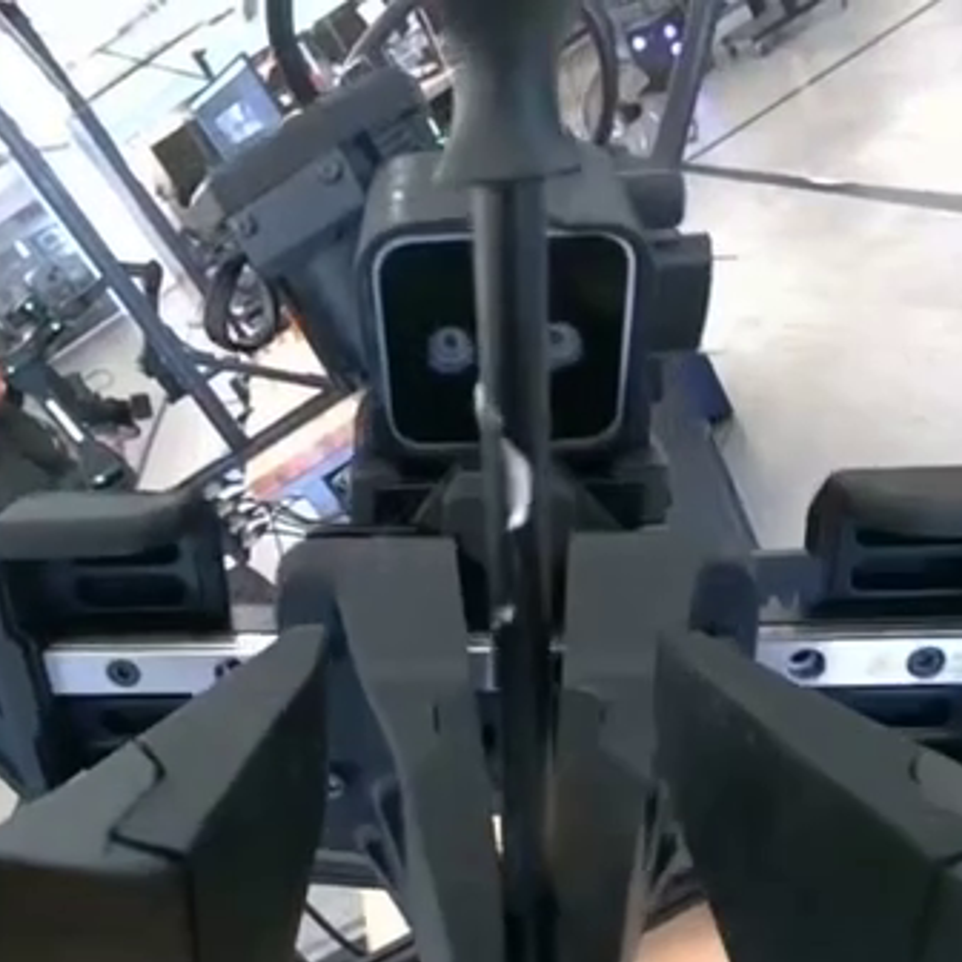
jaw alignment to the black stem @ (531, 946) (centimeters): 0.2 to the right, then 2.7 down
